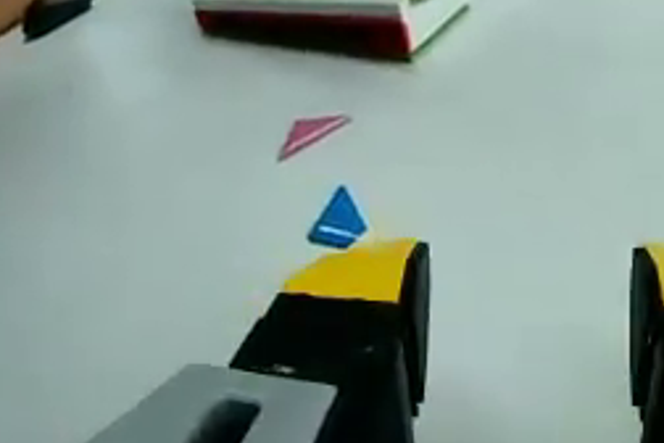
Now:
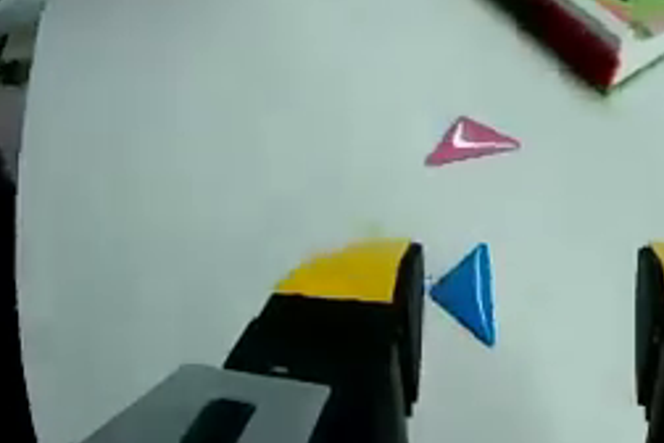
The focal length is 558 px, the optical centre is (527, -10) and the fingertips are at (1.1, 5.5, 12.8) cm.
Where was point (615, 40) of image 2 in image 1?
[395, 9]
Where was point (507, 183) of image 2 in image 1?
[350, 148]
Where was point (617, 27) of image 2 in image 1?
out of view
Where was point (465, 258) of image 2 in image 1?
[331, 202]
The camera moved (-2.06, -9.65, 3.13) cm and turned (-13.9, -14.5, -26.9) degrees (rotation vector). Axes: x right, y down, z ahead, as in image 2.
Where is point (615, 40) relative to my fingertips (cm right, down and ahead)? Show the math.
Match in image 1: (395, 9)
Lens distortion: small
Without the rotation = (395, 9) rotated by (13.9, 14.5, 26.9) degrees = (570, -152)
Shift in y = -152 - 40 = -192 px
Pixels from centre = -152 - (-10) = -142 px
Depth = (focal length · move down - pixels from centre · move ahead) / shift = (558 · (-9.65) - (-142) · 3.13) / (-192) = (-5384.7 - (-444.46)) / (-192) = -4940.24 / (-192) = 25.7 cm
Right of the camera = (x - centre x) · depth / focal length = (615 - 527) · 25.7 / 558 = 4.1 cm
Down from the camera = (y - centre y) · depth / focal length = (40 - (-10)) · 25.7 / 558 = 2.3 cm
Offset = (right, down, depth) - fingertips = (4.1, 2.3, 25.7) - (1.1, 5.5, 12.8) = (3.0, -3.2, 12.9) cm
Between the fingers? no
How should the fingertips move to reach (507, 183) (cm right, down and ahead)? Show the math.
Match in image 1: (350, 148)
Lens distortion: large, but it has little effect on this depth
Without the rotation = (350, 148) rotated by (13.9, 14.5, 26.9) degrees = (477, -50)
Shift in y = -50 - 183 = -233 px
Pixels from centre = -50 - (-10) = -40 px
Depth = (focal length · move down - pixels from centre · move ahead) / shift = (558 · (-9.65) - (-40) · 3.13) / (-233) = (-5384.7 - (-125.2)) / (-233) = -5259.5 / (-233) = 22.6 cm
Right of the camera ≈ -0.9 cm
Down from the camera ≈ 8.2 cm
Offset = (right, down, depth) - fingertips = (-0.9, 8.2, 22.6) - (1.1, 5.5, 12.8) = (-2.0, 2.7, 9.8) cm
Between the fingers? no
